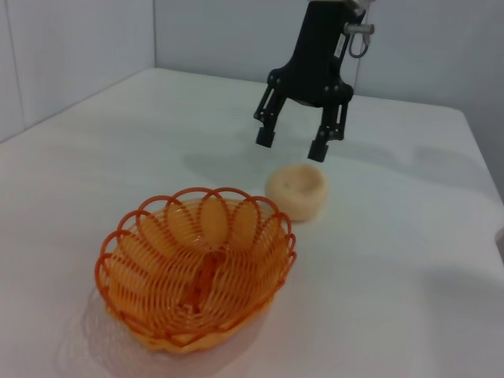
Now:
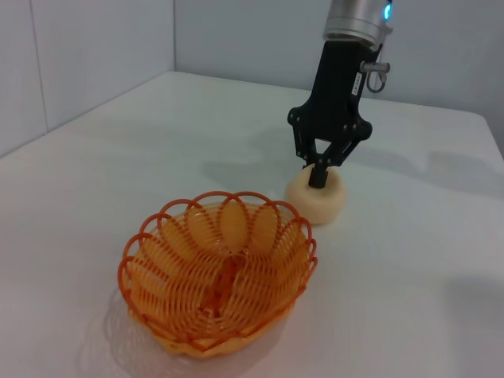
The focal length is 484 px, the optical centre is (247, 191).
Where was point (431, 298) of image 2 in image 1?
[409, 291]
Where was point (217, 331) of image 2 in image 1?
[197, 326]
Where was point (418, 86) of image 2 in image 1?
[398, 82]
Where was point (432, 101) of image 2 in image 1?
[413, 97]
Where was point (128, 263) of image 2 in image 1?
[106, 259]
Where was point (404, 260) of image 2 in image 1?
[384, 254]
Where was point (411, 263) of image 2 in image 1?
[390, 256]
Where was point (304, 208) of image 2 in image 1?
[285, 204]
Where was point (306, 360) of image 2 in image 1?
[286, 353]
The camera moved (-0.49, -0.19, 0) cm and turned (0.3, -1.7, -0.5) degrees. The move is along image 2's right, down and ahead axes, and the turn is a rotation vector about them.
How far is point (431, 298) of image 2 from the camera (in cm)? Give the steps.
Match in image 1: (409, 291)
Lens distortion: small
Corrected for the turn = (409, 291) rotated by (-0.3, 1.7, 0.5) degrees = (424, 296)
Shift in x = 424 - 431 = -7 px, too small to triangulate
Depth by eye ~ 38.2 cm
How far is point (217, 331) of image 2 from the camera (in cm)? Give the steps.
Match in image 1: (197, 326)
Lens distortion: small
Corrected for the turn = (197, 326) rotated by (-0.3, 1.7, 0.5) degrees = (210, 328)
Shift in x = 210 - 217 = -7 px, too small to triangulate
Depth by eye ~ 31.3 cm
